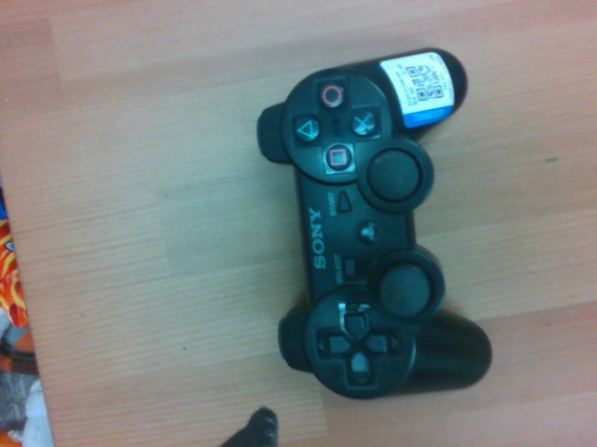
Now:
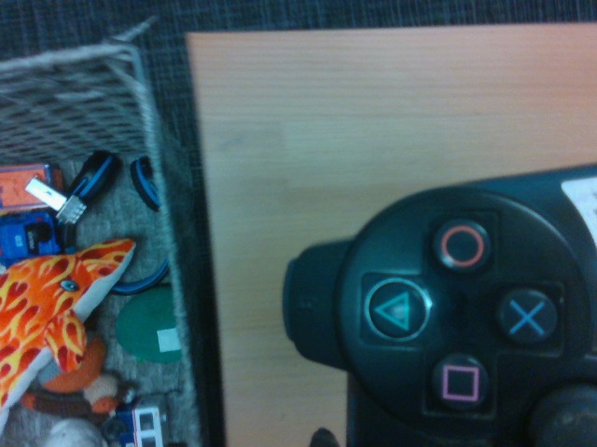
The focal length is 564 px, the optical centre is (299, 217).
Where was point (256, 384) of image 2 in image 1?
[62, 274]
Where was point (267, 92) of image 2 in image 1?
out of view
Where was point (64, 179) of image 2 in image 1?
hidden
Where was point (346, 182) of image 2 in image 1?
[116, 70]
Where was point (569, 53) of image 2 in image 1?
out of view
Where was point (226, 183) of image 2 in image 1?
[1, 86]
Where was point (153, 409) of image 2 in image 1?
hidden
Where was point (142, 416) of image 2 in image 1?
hidden
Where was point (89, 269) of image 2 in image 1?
hidden
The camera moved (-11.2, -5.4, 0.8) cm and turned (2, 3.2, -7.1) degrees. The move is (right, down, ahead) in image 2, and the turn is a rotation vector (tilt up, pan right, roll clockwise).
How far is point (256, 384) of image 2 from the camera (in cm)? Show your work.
In image 1: (62, 274)
Lens distortion: small
Corrected for the turn = (62, 274) rotated by (-2, -3.2, 7.1) degrees = (17, 263)
Disparity in x = 17 − 256 = -239 px
Pixels from centre = 17 − 299 = -282 px
Depth = (focal length × move right − pixels from centre × move ahead) ÷ disparity = (564 × (-11.2) − (-282) × 0.8) ÷ (-239) = (-6316.8 − (-225.6)) ÷ (-239) = -6091.2 ÷ (-239) = 25.5 cm
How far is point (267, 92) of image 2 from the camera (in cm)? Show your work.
In image 1: out of view, so can't triangulate
Estimated depth ≈ 24.9 cm
